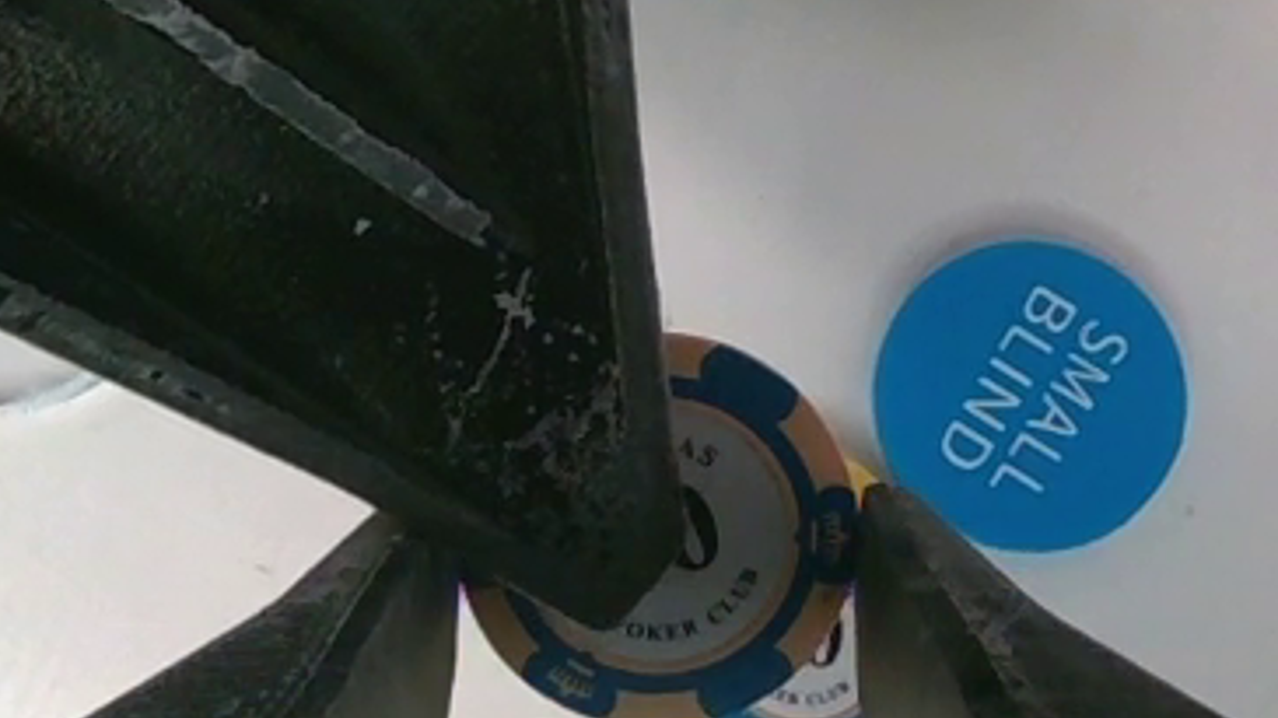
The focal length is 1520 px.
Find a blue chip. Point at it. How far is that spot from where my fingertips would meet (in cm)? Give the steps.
Where the fingertips would meet: at (658, 512), depth: about 14.9 cm
Blue chip: at (1027, 355), depth: about 24.1 cm
Forward = object depth - fingertip depth = 24.1 - 14.9 = 9.2 cm
Right of the fingertips: about 5.8 cm
Down from the fingertips: about -1.4 cm
Total distance = sqrt(forward^2 + right^2 + down^2) = sqrt(9.2^2 + 5.8^2 + (-1.4)^2) = 11.0 cm
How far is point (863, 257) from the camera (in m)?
0.25
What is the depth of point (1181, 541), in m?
0.24
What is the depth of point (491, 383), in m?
0.12
